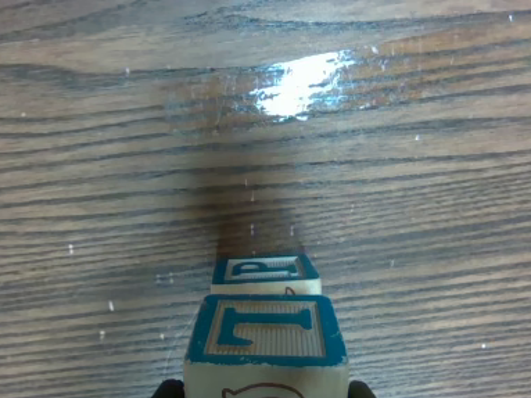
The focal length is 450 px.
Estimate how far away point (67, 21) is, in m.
0.13
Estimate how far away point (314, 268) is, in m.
0.15
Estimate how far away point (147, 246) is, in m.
0.15
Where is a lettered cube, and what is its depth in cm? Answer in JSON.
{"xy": [265, 365], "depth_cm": 8.1}
